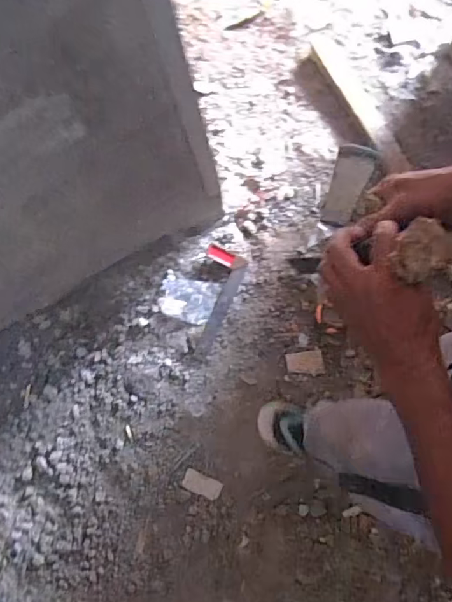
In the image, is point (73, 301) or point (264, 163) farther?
point (264, 163)

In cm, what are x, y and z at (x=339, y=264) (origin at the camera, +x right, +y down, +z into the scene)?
(10.7, -3.5, 45.8)

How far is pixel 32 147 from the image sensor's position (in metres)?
0.79

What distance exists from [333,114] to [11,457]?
58.06 inches

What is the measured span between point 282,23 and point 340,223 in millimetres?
1564

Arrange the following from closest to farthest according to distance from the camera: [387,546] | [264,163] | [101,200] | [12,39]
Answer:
[12,39] → [101,200] → [387,546] → [264,163]

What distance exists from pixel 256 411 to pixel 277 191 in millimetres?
683

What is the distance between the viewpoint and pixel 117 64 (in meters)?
0.76

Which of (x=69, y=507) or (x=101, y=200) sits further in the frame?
(x=69, y=507)

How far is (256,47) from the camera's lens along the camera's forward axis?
1.75 m

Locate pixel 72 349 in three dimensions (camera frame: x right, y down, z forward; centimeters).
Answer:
(-44.6, 14.2, 140.5)

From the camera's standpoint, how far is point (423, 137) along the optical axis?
1.57m

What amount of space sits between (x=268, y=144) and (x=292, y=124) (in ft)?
0.38

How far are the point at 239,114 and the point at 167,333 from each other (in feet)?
2.59

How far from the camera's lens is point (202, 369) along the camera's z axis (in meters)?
1.39

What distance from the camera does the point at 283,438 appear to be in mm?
1298

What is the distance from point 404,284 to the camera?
0.43 m

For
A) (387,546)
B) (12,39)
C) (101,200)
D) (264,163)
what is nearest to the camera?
(12,39)

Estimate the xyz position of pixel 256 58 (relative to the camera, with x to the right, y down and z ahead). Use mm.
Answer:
(111, -873, 1733)

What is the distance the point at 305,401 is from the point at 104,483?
0.61 metres

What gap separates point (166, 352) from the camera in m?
1.39

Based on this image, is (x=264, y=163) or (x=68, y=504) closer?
(x=68, y=504)

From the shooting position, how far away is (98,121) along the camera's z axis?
839 mm
